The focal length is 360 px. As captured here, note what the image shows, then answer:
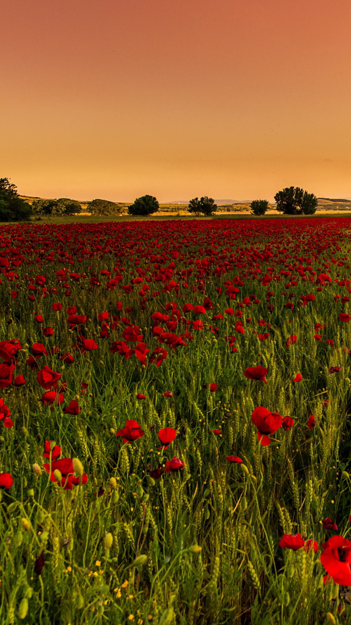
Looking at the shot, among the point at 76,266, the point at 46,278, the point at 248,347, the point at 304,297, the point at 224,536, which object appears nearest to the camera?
the point at 224,536

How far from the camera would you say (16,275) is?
530 centimetres

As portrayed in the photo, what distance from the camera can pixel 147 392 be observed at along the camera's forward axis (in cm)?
219

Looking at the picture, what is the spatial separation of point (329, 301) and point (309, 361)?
5.94 ft

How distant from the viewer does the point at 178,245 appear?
27.9 feet

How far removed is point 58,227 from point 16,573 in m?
14.2

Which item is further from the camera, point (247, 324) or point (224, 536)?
point (247, 324)

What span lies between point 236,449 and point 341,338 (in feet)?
5.70

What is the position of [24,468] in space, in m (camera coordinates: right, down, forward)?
(-0.65, 0.67, 1.54)

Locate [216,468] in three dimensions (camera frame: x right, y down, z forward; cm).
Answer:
(18, 69, 158)

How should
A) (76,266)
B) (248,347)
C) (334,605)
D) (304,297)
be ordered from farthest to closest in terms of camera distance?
(76,266) → (304,297) → (248,347) → (334,605)

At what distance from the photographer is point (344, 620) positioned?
3.34ft

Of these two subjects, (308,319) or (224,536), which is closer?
(224,536)

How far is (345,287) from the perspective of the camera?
4.75 m

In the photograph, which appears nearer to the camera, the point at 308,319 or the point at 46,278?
the point at 308,319

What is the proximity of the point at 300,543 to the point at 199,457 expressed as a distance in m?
0.60

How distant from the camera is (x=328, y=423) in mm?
1631

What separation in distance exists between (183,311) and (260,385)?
42.4 inches

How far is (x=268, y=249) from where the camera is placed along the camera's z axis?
674 centimetres

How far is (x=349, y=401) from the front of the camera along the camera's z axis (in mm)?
2303

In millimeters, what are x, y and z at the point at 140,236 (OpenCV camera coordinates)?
(-1066, -2348, 11083)

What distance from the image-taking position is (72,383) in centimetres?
233

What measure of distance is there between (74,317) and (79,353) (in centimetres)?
54
